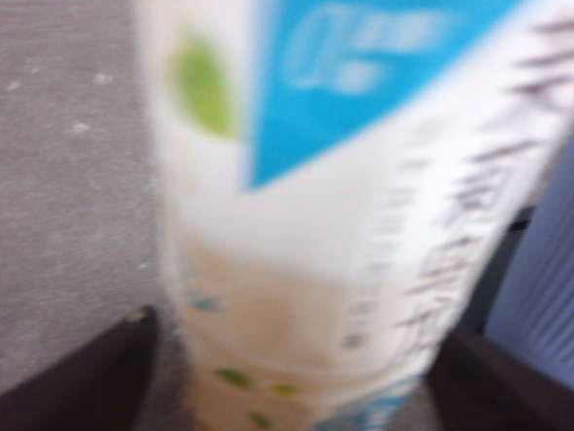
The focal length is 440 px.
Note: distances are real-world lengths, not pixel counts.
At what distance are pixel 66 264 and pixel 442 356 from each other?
7.05 inches

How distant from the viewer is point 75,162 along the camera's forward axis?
0.875ft

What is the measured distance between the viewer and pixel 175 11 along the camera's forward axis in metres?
0.046

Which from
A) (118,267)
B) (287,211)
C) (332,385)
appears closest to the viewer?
(287,211)

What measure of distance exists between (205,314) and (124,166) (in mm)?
214

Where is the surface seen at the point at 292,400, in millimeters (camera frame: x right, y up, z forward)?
(1, -34, 82)

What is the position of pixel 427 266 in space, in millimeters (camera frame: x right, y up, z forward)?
(20, -7, 62)

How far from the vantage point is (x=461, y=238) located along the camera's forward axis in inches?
2.40

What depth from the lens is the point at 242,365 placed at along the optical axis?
0.262 ft

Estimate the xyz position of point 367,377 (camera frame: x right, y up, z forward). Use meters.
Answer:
(0.015, -0.029, 0.080)

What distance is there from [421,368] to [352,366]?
0.023m

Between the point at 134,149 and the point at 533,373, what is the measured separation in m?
0.255

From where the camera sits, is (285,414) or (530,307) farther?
(530,307)

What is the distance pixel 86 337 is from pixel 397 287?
0.162 m

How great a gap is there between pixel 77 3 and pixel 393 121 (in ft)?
1.623

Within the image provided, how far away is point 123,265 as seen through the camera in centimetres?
21.4

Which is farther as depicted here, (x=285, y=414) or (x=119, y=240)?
(x=119, y=240)

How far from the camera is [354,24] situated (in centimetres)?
4.3

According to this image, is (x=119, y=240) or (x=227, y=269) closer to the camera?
(x=227, y=269)

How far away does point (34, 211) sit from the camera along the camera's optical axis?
0.772 feet

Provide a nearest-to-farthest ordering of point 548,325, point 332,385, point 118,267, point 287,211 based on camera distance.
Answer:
point 287,211, point 332,385, point 548,325, point 118,267

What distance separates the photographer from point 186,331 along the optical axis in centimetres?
8.6

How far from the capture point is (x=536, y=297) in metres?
0.153
